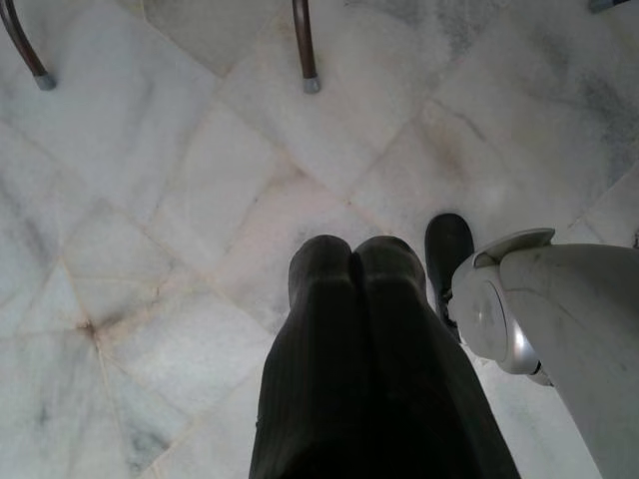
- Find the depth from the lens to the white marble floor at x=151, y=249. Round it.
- roughly 68 cm
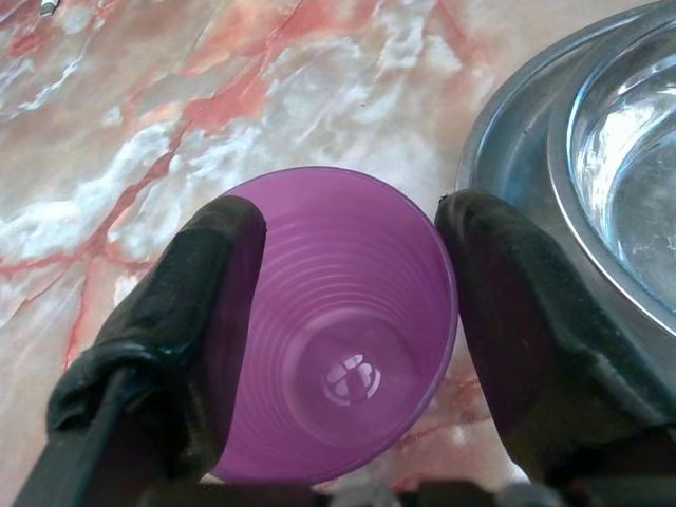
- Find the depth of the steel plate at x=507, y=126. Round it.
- roughly 18 cm
